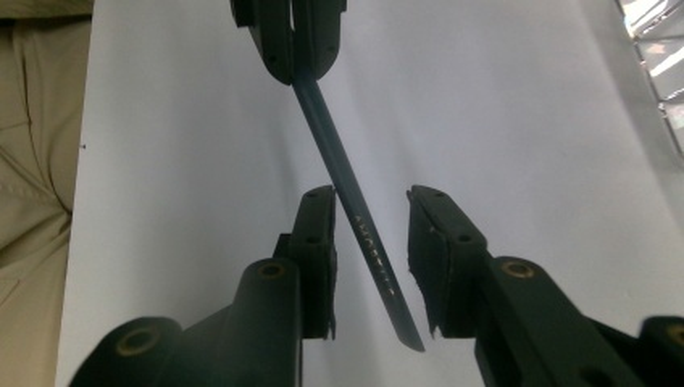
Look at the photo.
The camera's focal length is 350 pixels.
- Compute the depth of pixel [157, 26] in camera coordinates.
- 19.5 cm, roughly.
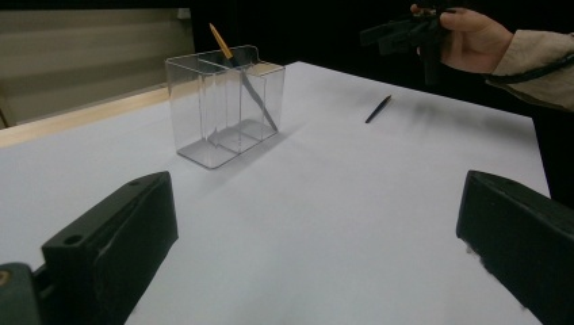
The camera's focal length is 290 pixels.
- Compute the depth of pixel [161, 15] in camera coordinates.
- 148.8 cm, roughly.
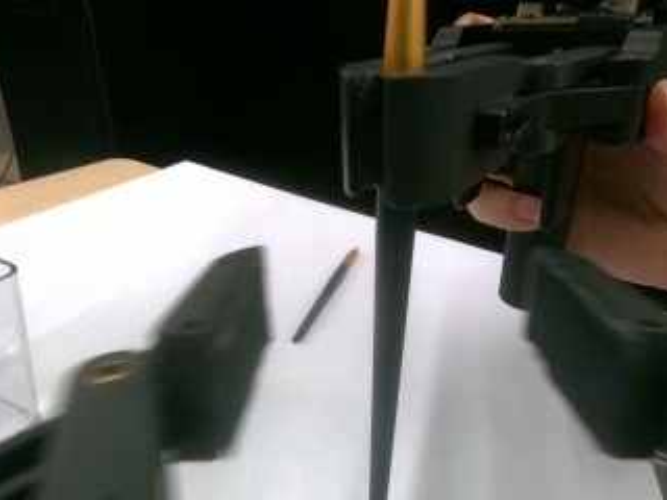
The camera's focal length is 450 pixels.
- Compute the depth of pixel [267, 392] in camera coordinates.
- 26.4 cm, roughly.
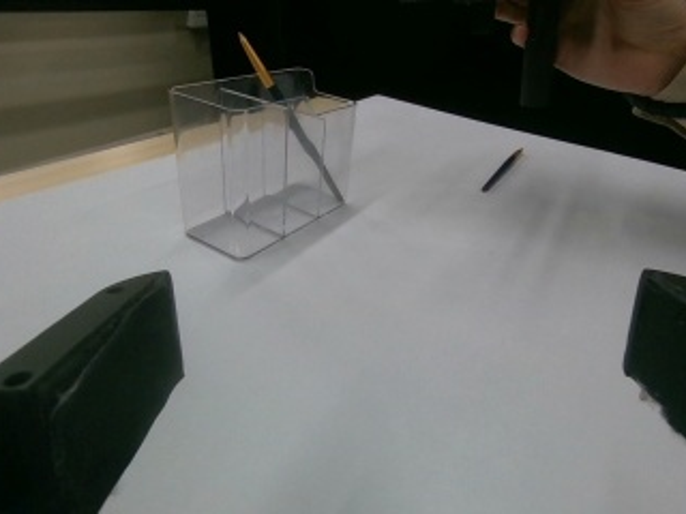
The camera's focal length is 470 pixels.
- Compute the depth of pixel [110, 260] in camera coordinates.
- 30.2 cm, roughly.
